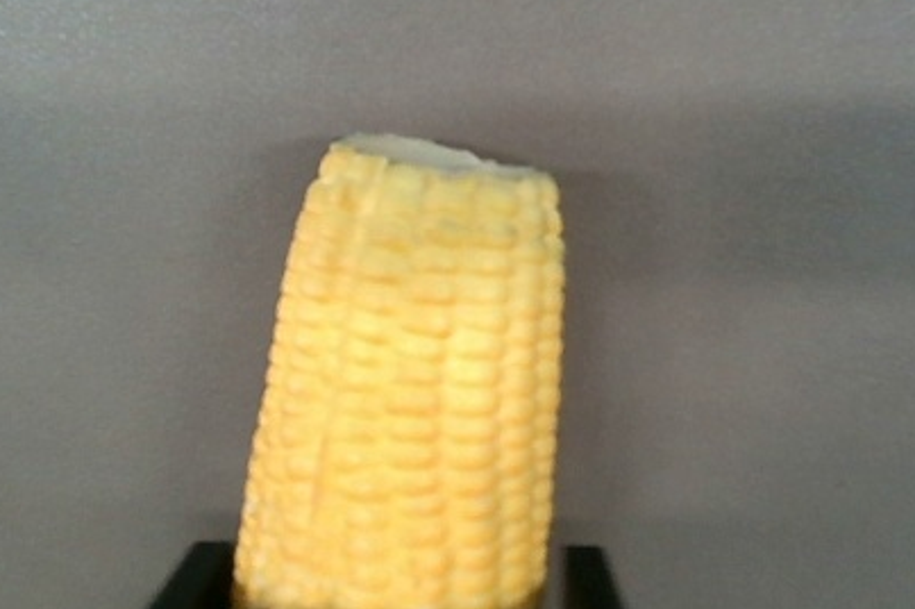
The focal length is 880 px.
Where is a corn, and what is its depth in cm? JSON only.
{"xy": [414, 423], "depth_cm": 11.6}
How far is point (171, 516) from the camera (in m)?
0.168
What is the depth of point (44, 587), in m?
0.173
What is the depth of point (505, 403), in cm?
11.9
